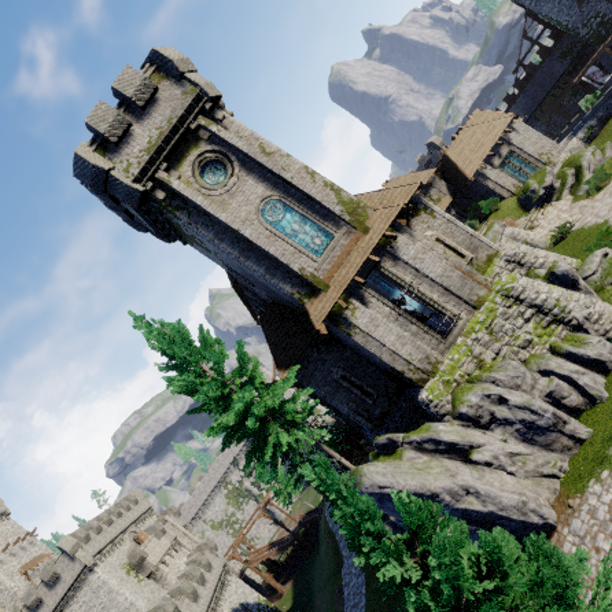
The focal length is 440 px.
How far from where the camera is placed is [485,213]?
42.8m

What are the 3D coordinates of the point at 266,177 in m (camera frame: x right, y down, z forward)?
(-1.99, -6.23, 22.02)

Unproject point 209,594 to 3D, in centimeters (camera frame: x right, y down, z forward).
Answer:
(-874, 2601, 3706)

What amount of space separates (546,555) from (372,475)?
9.36m

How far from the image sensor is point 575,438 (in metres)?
17.0

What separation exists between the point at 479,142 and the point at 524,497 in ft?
115

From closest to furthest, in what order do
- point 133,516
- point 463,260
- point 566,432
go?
point 566,432 → point 463,260 → point 133,516

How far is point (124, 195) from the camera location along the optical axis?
2141 cm

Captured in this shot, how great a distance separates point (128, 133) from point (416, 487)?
68.2 feet

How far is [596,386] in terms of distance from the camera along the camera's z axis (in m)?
18.1

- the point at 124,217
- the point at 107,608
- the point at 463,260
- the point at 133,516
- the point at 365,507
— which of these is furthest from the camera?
the point at 133,516

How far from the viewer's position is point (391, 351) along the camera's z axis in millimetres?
20691

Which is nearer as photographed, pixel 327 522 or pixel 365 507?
pixel 365 507

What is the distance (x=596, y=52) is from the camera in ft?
183

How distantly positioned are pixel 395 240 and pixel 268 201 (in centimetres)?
643

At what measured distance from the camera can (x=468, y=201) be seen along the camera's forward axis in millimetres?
44249

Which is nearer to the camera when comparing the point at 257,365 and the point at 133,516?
the point at 257,365

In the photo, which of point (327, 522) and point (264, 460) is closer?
point (264, 460)

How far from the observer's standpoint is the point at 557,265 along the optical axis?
20.9 metres

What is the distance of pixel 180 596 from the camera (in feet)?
112

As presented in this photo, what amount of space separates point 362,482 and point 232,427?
6.18 m

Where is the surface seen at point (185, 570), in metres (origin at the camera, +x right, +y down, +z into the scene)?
(-11.08, 24.29, 37.89)

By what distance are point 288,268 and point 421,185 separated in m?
9.18
